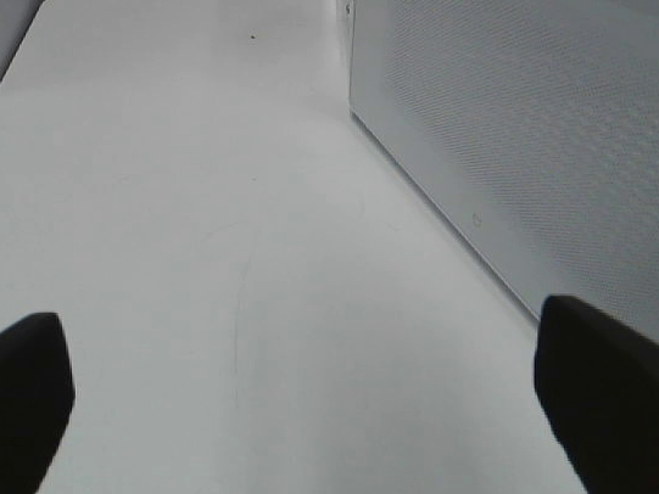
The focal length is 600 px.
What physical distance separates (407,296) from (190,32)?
0.40 metres

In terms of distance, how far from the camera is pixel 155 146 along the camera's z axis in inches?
20.35

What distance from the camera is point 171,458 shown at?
0.35m

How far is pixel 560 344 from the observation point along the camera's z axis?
4.53 inches

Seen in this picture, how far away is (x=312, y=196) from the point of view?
0.48 m

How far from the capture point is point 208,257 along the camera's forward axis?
44.1 centimetres

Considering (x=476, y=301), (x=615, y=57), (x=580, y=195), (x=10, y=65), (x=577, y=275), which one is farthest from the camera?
(x=10, y=65)

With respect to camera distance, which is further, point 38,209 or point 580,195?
point 38,209

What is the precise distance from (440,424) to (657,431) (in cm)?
28.8

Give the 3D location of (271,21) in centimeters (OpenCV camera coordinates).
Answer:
(-6.4, -24.7, 64.5)

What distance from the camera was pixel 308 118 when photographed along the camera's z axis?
21.33 inches

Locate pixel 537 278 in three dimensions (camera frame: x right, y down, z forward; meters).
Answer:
(0.133, 0.020, 0.395)

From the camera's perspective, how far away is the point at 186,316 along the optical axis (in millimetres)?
409

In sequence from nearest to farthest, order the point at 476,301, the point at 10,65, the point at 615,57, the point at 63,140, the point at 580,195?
the point at 615,57, the point at 580,195, the point at 476,301, the point at 63,140, the point at 10,65

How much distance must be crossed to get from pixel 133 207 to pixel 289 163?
0.433ft

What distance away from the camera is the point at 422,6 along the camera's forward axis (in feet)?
1.28

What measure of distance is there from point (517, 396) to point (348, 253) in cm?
14.7

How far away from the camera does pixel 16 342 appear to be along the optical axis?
0.10 m

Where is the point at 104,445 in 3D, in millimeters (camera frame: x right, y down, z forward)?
(-131, 115, 354)

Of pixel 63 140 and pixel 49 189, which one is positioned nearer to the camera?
pixel 49 189

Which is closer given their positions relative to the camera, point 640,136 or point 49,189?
point 640,136

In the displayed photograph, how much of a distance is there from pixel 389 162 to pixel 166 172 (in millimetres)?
188

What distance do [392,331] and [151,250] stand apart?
187mm
